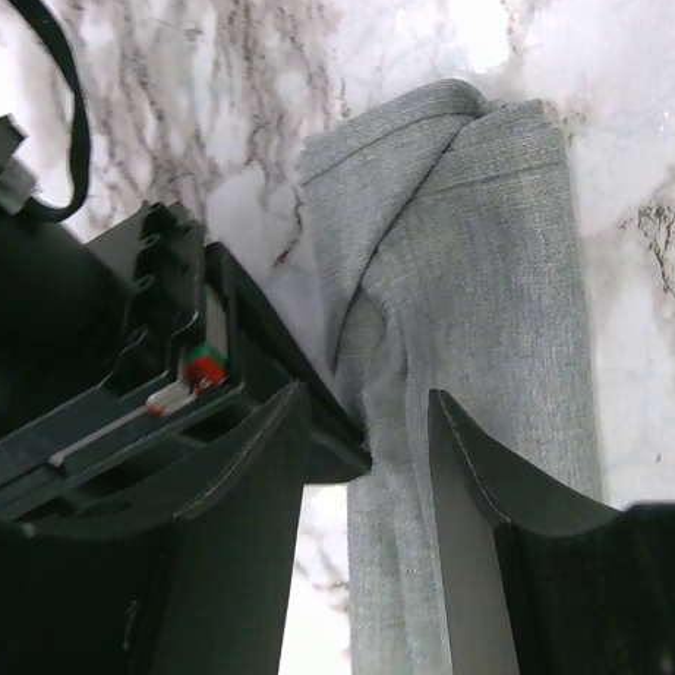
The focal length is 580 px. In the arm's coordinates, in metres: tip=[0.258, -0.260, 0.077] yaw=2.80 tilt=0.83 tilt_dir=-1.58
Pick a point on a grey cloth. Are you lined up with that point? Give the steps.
Grey cloth: at (438, 192)
Spot straight below the gripper: (411, 375)
Gap right in the image ≈ 0.012 m
Gap up in the image ≈ 0.057 m
Image right, in the arm's axes = (cos(yaw), sin(yaw)) = (cos(2.80), sin(2.80)) = (-0.942, 0.335)
Image up, in the arm's axes = (-sin(yaw), cos(yaw)) = (-0.335, -0.942)
Move = gap right · image right + gap up · image up = 0.012 · (-0.942, 0.335) + 0.057 · (-0.335, -0.942) = (-0.030, -0.050) m
Target = tip + move = (0.258, -0.260) + (-0.030, -0.050) = (0.228, -0.310) m
Length of the move = √((-0.030)² + (-0.050)²) = 0.058 m
Lined up (within 0.02 m)? 0.058 ≥ 0.02, so no
